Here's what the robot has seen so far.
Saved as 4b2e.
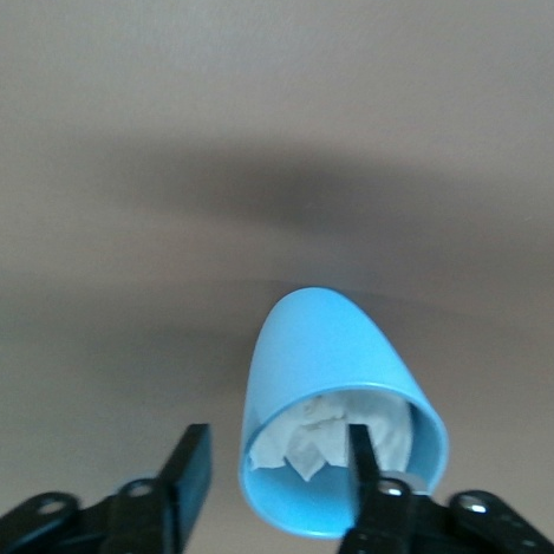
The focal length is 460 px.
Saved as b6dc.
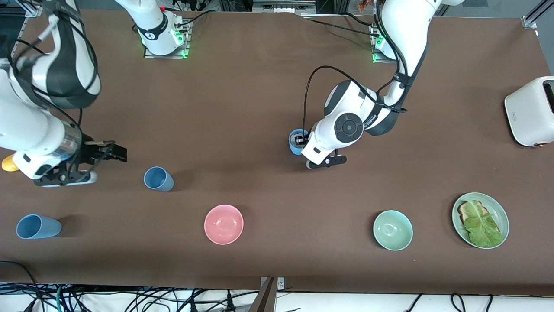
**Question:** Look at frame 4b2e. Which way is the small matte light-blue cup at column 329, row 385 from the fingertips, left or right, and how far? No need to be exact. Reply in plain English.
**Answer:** My estimate is 2 centimeters right.

